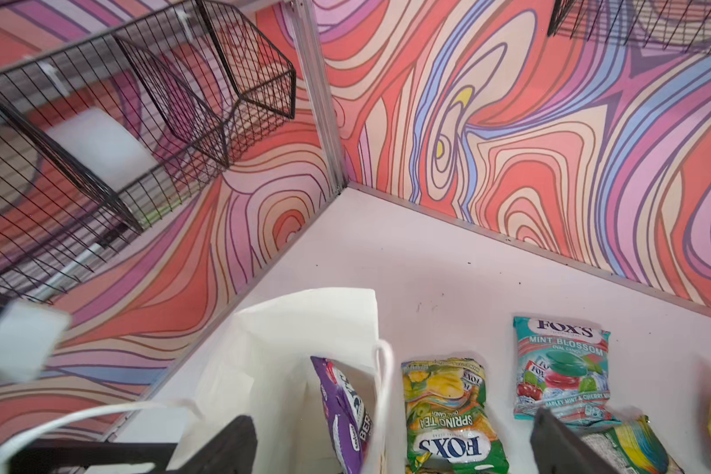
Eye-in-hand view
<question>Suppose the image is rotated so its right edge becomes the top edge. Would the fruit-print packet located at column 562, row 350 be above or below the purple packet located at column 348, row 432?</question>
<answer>above</answer>
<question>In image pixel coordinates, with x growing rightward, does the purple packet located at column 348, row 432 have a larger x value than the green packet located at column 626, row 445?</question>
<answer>no</answer>
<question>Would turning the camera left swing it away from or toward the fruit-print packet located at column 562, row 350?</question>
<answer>away from</answer>
